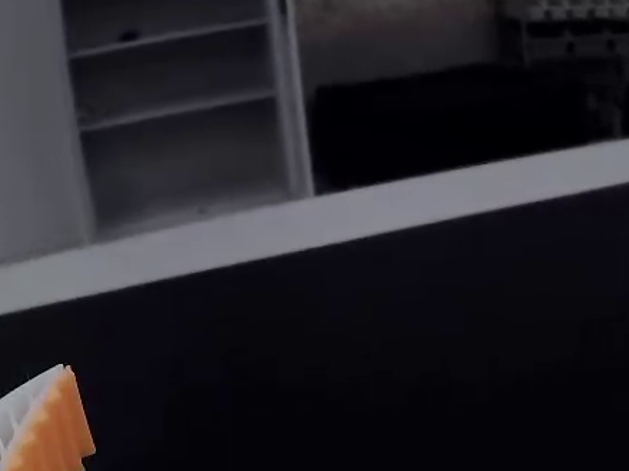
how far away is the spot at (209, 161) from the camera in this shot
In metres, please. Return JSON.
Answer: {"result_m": 3.86}
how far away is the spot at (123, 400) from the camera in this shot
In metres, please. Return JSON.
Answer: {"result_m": 0.62}
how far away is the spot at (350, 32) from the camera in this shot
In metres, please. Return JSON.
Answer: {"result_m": 3.98}
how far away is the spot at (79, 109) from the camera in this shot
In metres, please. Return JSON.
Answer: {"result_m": 3.67}
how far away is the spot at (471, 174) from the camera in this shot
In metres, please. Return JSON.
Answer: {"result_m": 1.21}
